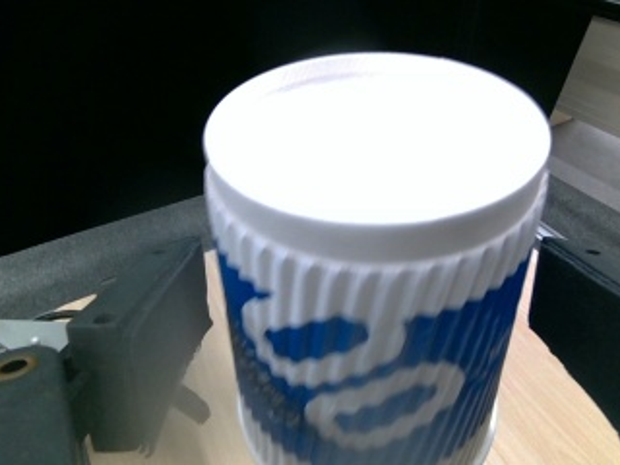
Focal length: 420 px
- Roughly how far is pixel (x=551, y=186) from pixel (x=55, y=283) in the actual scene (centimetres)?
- My estimate is 189.7 cm.
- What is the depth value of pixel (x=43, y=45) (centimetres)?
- The camera is 99.5 cm from pixel (x=43, y=45).
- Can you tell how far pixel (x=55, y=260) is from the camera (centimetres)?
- Its depth is about 159.2 cm.
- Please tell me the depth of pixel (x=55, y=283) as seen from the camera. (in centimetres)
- 150.5 cm, roughly.
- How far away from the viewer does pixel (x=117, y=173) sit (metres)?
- It's roughly 1.273 m from the lens.
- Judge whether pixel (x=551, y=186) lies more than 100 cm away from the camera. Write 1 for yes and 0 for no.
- 1
